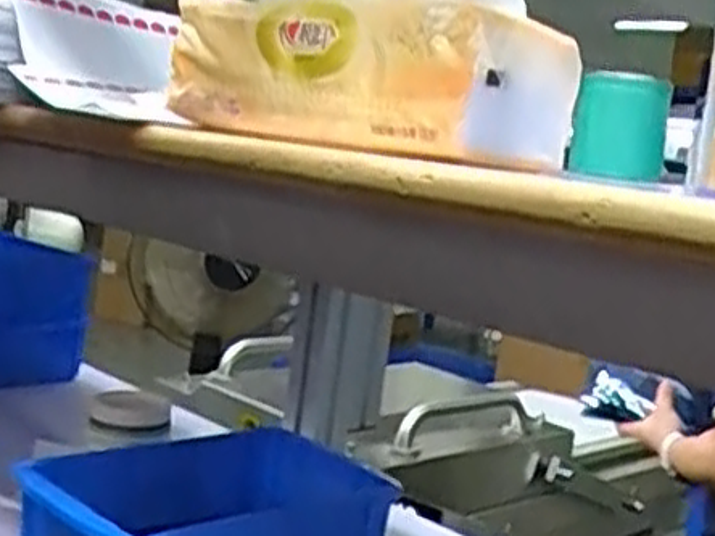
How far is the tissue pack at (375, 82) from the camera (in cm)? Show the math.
Edges: (173, 46), (577, 95)
Real size ≈ 15.4 cm
Apparent size = √((577 - 173)² + (95 - 46)²) = 407 px
Focal length ≈ 1030 px
Distance from the camera = focal length · real size / apparent size = 1030 · 15.4 / 407 = 39.0 cm
